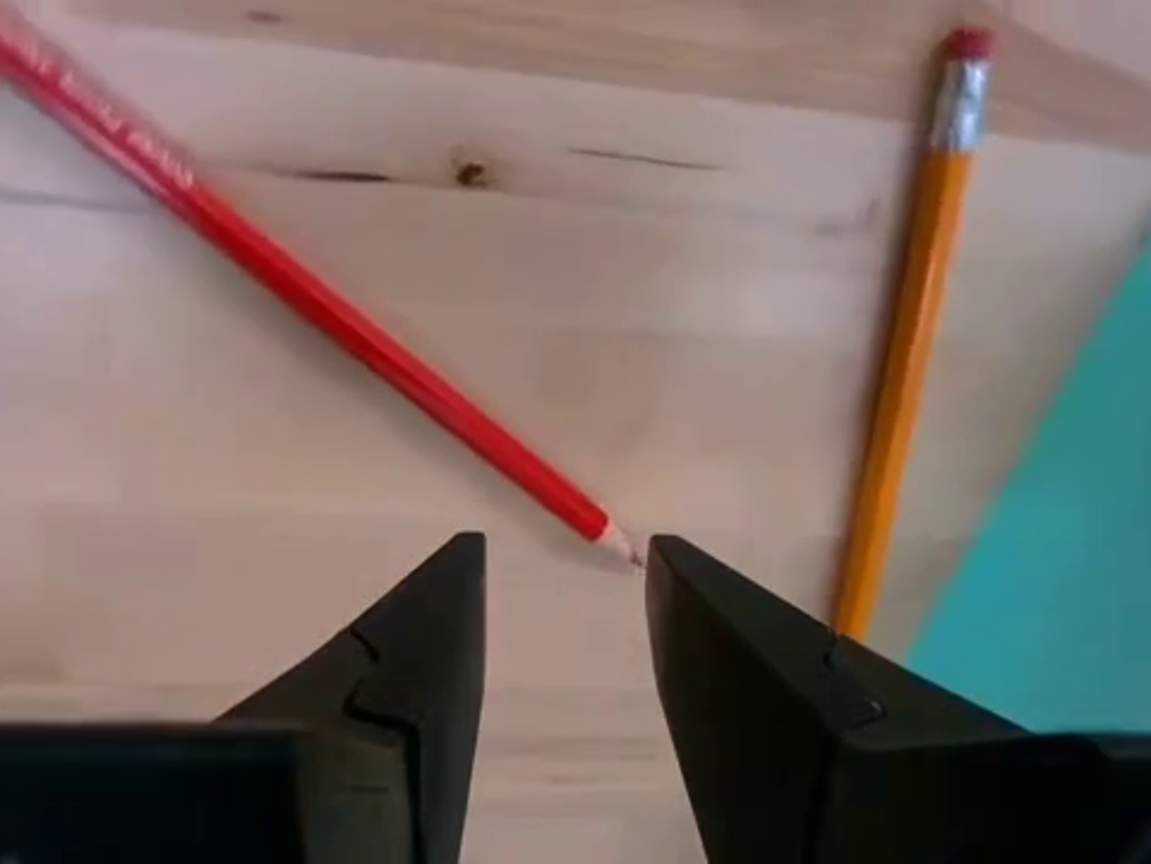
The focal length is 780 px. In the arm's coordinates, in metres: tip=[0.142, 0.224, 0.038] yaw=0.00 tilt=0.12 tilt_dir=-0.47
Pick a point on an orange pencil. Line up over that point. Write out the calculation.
Orange pencil: pixel (969, 44)
Spot straight below the gripper: (531, 429)
Gap right in the image ≈ 0.075 m
Gap up in the image ≈ 0.070 m
Image right, in the arm's axes = (cos(yaw), sin(yaw)) = (cos(0.00), sin(0.00)) = (1.000, 0.000)
Image up, in the arm's axes = (-sin(yaw), cos(yaw)) = (0.000, 1.000)
Move = gap right * image right + gap up * image up = 0.075 * (1.000, 0.000) + 0.070 * (0.000, 1.000) = (0.075, 0.070) m
Goal = tip + move = (0.142, 0.224) + (0.075, 0.070) = (0.217, 0.294) m
Distance to move = sqrt(0.075^2 + 0.070^2) = 0.103 m
Lined up before the move (within 0.02 m)? 0.103 >= 0.02, so no
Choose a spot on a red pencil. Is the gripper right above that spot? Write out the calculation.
Red pencil: pixel (145, 154)
Spot straight below the gripper: (531, 429)
Gap right in the image ≈ -0.066 m
Gap up in the image ≈ 0.054 m
Image right, in the arm's axes = (cos(yaw), sin(yaw)) = (cos(0.00), sin(0.00)) = (1.000, 0.000)
Image up, in the arm's axes = (-sin(yaw), cos(yaw)) = (0.000, 1.000)
Move = gap right * image right + gap up * image up = -0.066 * (1.000, 0.000) + 0.054 * (0.000, 1.000) = (-0.066, 0.054) m
Goal = tip + move = (0.142, 0.224) + (-0.066, 0.054) = (0.076, 0.278) m
Distance to move = sqrt((-0.066)^2 + 0.054^2) = 0.085 m
Lined up (within 0.02 m)? 0.085 >= 0.02, so no
